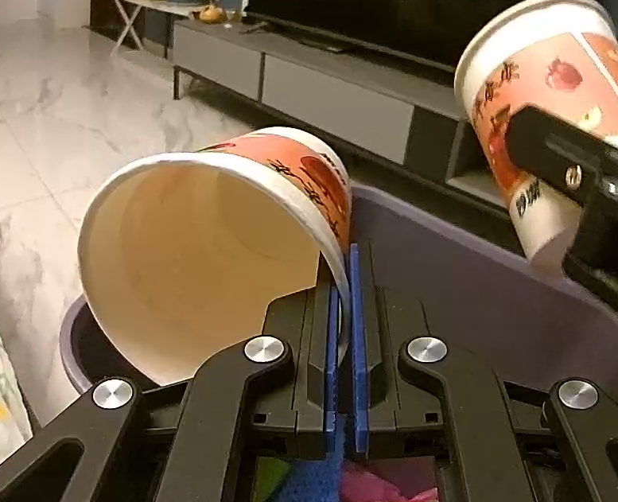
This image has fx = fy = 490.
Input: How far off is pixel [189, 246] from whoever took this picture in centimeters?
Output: 15.1 centimeters
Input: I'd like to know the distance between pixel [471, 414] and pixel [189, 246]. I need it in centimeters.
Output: 10.6 centimeters
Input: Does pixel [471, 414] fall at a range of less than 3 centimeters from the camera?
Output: Nope
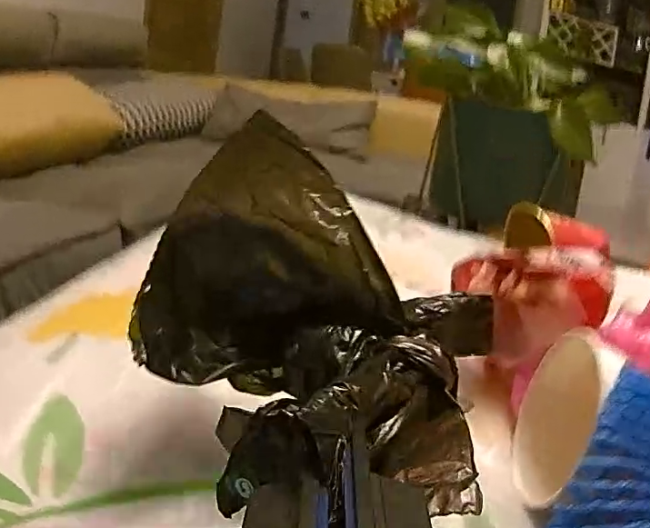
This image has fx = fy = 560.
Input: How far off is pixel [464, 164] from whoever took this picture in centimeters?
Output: 66.2 centimeters
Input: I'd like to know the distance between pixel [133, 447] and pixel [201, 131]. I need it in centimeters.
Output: 209.4 centimeters
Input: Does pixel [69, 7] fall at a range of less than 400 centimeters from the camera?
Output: Yep
